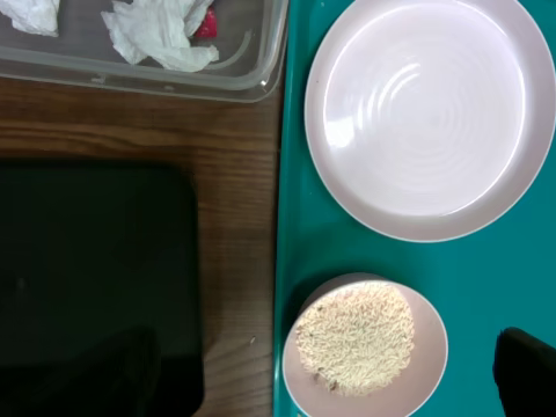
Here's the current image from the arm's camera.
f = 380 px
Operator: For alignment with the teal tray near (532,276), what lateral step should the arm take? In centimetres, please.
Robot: Right by 17.6cm
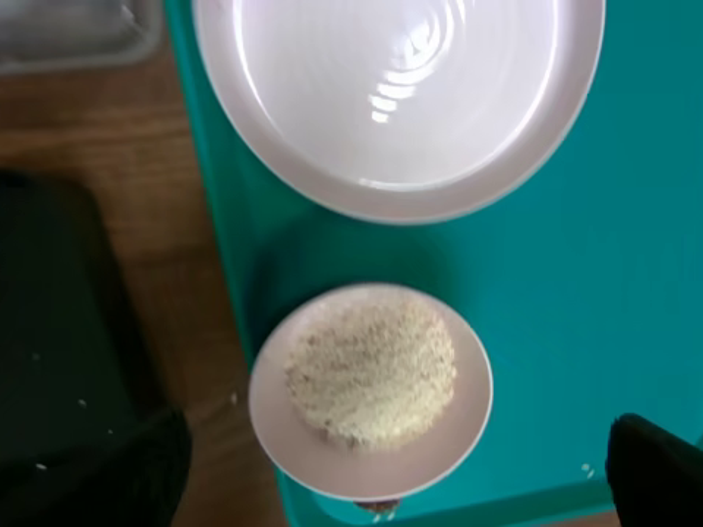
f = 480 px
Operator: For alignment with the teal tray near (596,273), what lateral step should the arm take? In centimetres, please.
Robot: Right by 11.7cm
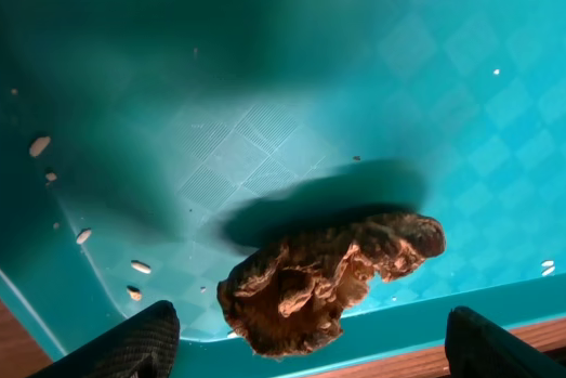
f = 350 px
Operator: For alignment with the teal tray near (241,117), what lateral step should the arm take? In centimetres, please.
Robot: Left by 1.7cm
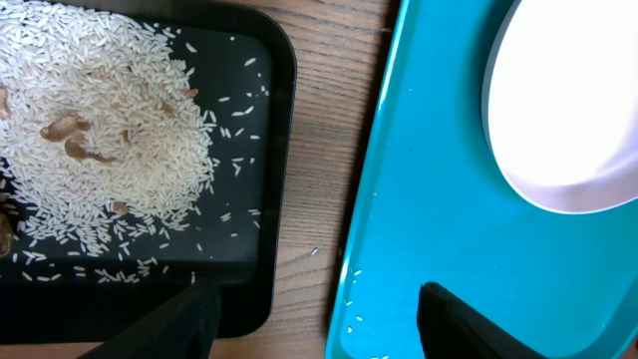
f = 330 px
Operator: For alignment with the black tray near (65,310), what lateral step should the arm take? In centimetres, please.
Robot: Left by 16.0cm
